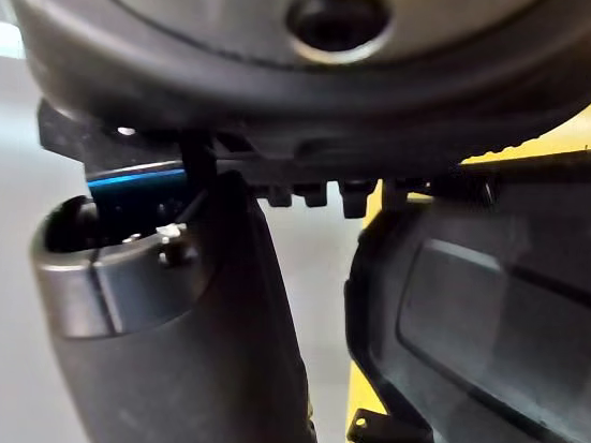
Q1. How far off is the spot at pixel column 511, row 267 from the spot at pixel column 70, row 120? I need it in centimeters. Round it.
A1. 9 cm.

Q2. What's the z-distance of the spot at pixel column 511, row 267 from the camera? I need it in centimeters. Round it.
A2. 7 cm.

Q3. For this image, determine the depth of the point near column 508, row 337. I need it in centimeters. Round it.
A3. 7 cm.

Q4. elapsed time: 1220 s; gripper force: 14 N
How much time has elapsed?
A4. 1220 seconds have elapsed.

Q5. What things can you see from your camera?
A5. I can see a black cylindrical part with a collar around its end, a rounded dark part across the top, a black molded piece on the right, and some yellow behind it.

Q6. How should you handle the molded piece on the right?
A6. Grip it gently by its edge.

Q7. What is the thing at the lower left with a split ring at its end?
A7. It is a black, hollow cylindrical part, like a tube, with a collar around its open end.

